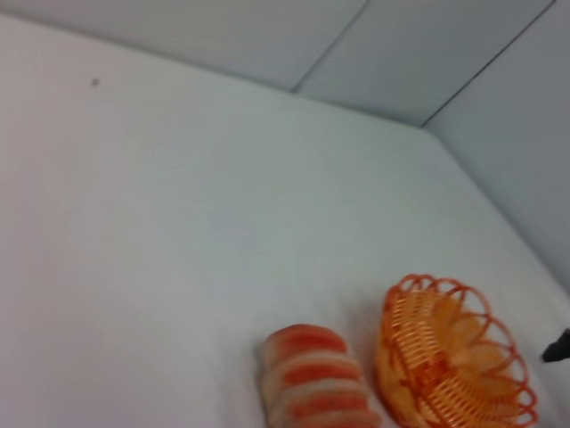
Q: What's the depth of the spot at (x=205, y=89) in this frame? Answer in a sentence.
A: The depth at the spot at (x=205, y=89) is 46.7 centimetres.
Q: Give me the range from the camera to the spot at (x=184, y=84). Answer in a sentence.
A: Relative to the camera, the spot at (x=184, y=84) sits at a depth of 44.9 centimetres.
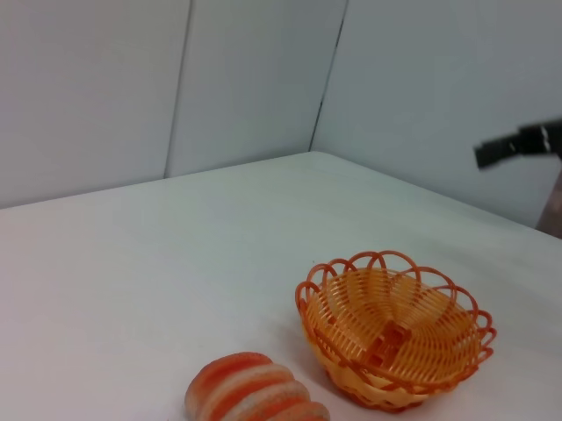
Q: What's the depth of the spot at (x=61, y=181) in this frame? Answer in a sentence.
A: The depth at the spot at (x=61, y=181) is 48.2 centimetres.
Q: Give me the range from the camera to the spot at (x=42, y=338). Answer in a sentence.
A: Relative to the camera, the spot at (x=42, y=338) sits at a depth of 30.9 centimetres.
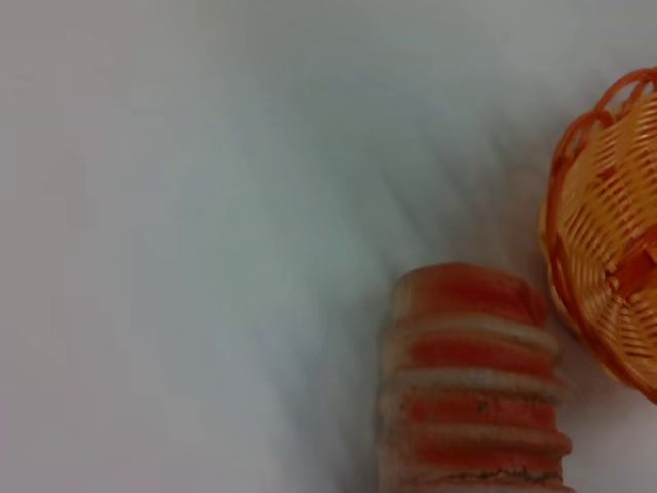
Q: What's the depth of the spot at (x=445, y=337) in this frame? Answer in a sentence.
A: The depth at the spot at (x=445, y=337) is 18.4 centimetres.
Q: Give me the range from the camera to the spot at (x=69, y=292). Answer in a sentence.
A: Relative to the camera, the spot at (x=69, y=292) sits at a depth of 19.2 centimetres.
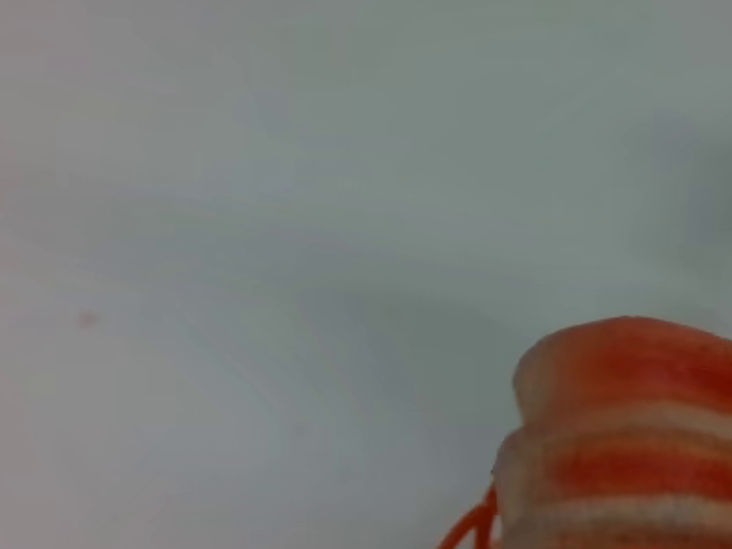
Q: What's the depth of the spot at (x=495, y=417) in this frame? Answer in a sentence.
A: The depth at the spot at (x=495, y=417) is 32.4 centimetres.
Q: Give me the range from the camera to the spot at (x=56, y=389). Answer in a sentence.
A: Relative to the camera, the spot at (x=56, y=389) sits at a depth of 33.9 centimetres.
